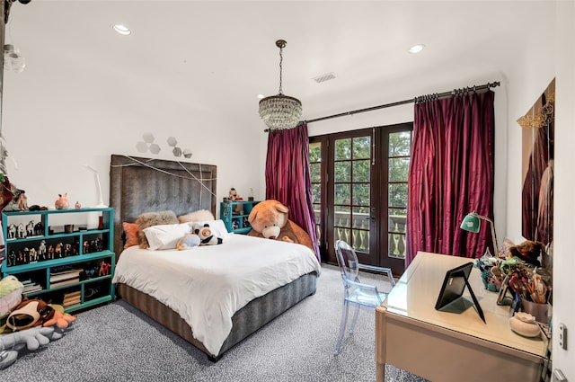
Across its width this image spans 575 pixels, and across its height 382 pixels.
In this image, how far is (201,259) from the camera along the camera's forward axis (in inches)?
92.4

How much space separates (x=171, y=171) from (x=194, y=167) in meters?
0.35

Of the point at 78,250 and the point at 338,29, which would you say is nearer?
the point at 338,29

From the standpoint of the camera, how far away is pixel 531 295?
1.13m

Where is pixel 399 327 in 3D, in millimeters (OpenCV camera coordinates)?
(531, 648, 1192)

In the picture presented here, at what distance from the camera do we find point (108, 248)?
9.23 ft

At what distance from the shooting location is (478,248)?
274cm

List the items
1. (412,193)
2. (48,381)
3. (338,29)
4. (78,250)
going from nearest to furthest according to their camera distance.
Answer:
(48,381) < (338,29) < (78,250) < (412,193)

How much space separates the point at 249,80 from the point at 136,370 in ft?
9.91

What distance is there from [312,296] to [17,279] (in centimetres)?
273

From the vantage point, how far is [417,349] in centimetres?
115

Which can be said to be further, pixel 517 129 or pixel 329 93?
pixel 329 93

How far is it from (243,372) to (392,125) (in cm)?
329

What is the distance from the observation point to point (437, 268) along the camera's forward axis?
1.96 meters

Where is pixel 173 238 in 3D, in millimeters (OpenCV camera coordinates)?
(-1278, 535, 2824)

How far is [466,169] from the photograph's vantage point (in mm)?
2879

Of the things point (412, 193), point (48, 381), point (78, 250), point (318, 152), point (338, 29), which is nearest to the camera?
point (48, 381)

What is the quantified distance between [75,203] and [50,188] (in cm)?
25

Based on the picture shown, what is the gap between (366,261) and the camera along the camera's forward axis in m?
3.75

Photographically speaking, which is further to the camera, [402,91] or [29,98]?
[402,91]

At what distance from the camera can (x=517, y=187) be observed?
7.51 feet

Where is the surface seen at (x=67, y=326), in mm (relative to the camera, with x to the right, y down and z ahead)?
(-1899, 1173, 2172)

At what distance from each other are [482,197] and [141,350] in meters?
3.56
